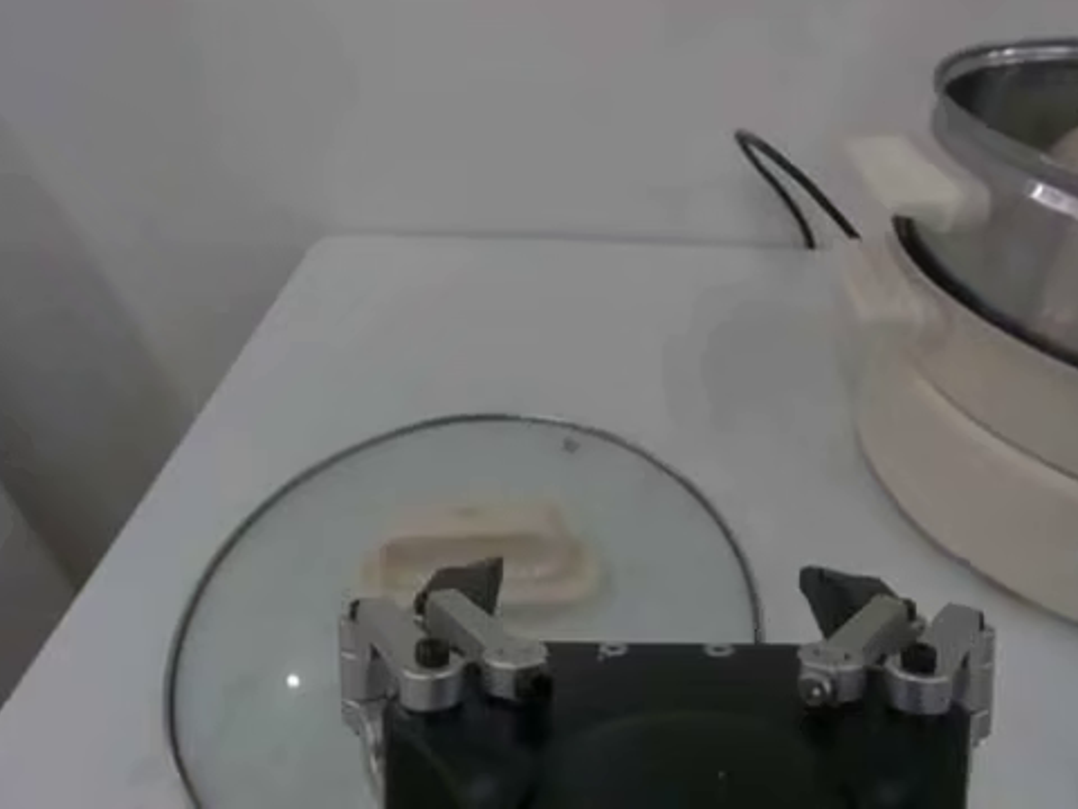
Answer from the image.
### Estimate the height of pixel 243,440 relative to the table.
0.0 inches

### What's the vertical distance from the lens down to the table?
13.0 inches

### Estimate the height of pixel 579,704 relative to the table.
8.2 inches

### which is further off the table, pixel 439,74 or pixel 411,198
pixel 439,74

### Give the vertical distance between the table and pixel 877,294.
5.1 inches

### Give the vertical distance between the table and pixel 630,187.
2.1 inches

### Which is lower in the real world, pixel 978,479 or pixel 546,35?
pixel 978,479

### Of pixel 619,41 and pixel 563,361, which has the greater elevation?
pixel 619,41

